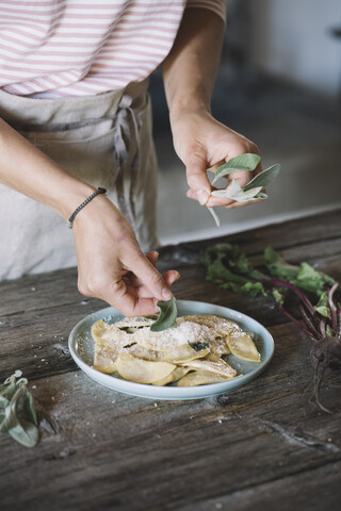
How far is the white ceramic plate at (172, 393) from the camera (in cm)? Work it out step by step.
Opposite edges: (71, 357), (274, 342)
Real size ≈ 33.6 cm
Size in the image = sqrt((274 - 71)^2 + (357 - 342)^2) = 204 px
Focal length ≈ 610 px
Distance = focal length * real size / size in the image = 610 * 33.6 / 204 = 100.5 cm
